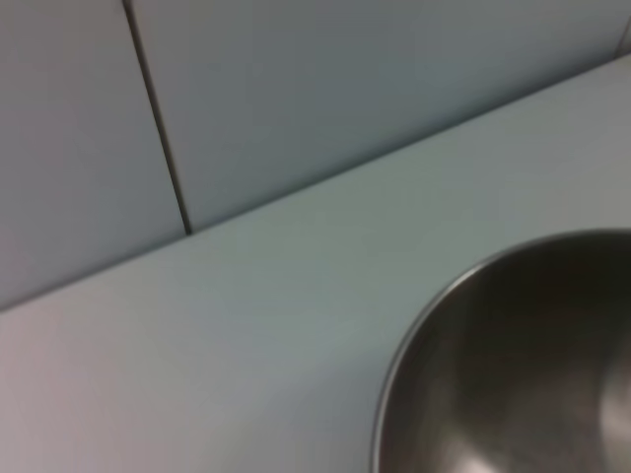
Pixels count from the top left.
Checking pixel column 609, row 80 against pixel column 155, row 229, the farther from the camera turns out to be pixel column 609, row 80.
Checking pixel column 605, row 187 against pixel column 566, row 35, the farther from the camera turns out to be pixel column 566, row 35.
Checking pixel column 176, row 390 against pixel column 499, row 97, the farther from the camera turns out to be pixel column 499, row 97.
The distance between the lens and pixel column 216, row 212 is forty centimetres.
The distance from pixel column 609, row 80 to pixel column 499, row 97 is nine centimetres.
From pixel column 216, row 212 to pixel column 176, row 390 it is thirteen centimetres.
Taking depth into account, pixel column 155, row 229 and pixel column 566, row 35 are thirty-four centimetres apart.
